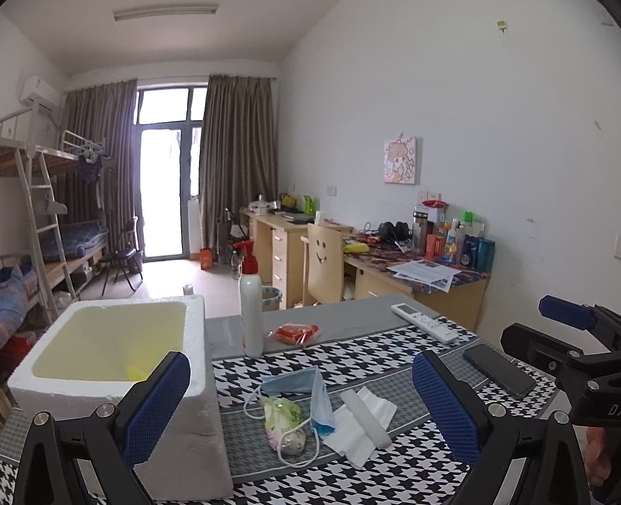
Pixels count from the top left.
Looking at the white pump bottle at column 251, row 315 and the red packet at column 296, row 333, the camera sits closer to the white pump bottle.
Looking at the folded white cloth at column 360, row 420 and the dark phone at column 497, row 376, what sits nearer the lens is the folded white cloth.
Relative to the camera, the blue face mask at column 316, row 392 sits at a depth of 12.1 in.
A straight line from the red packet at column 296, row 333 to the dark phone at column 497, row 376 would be 15.1 in long.
